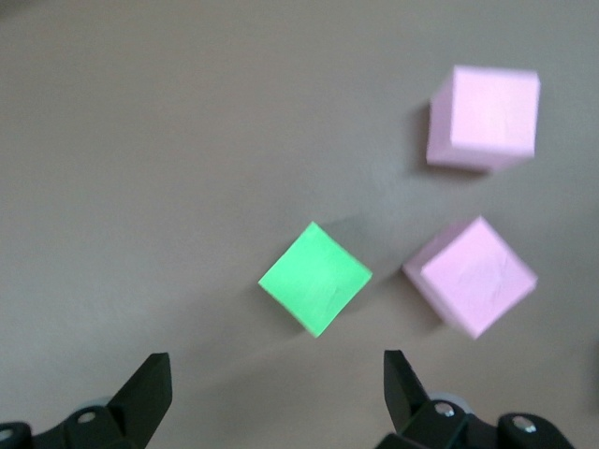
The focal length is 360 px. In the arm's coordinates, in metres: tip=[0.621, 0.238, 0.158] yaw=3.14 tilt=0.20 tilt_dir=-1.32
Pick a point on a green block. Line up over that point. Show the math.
Green block: pixel (316, 276)
Where the gripper would land: (293, 318)
Error right in the picture ≈ 0.018 m
Error up in the picture ≈ 0.030 m
Picture right, in the arm's axes = (cos(yaw), sin(yaw)) = (cos(3.14), sin(3.14)) = (-1.000, 0.002)
Picture up, in the arm's axes = (-sin(yaw), cos(yaw)) = (-0.002, -1.000)
Move = error right × picture right + error up × picture up = 0.018 × (-1.000, 0.002) + 0.030 × (-0.002, -1.000) = (-0.018, -0.030) m
Goal = tip + move = (0.621, 0.238) + (-0.018, -0.030) = (0.603, 0.208) m
Length of the move = √((-0.018)² + (-0.030)²) = 0.035 m
Lined up before moving (within 0.02 m)? 0.035 ≥ 0.02, so no
